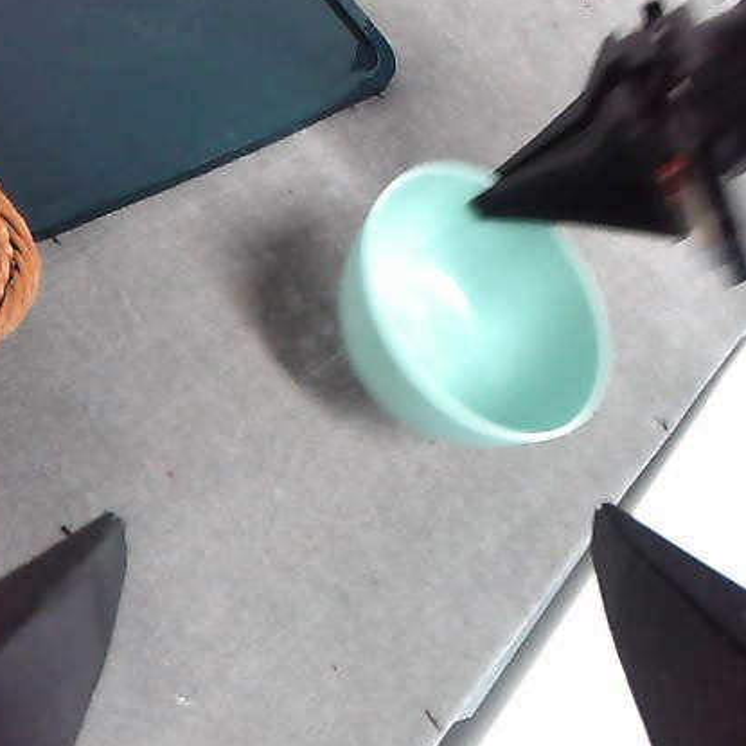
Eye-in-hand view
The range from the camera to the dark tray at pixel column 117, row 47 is 40 centimetres.
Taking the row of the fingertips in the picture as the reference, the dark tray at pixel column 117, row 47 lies above it.
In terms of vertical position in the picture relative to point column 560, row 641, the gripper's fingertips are further up.
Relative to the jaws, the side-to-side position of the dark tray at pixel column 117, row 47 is 12 centimetres left.
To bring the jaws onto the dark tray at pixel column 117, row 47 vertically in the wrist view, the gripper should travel 6 centimetres up.
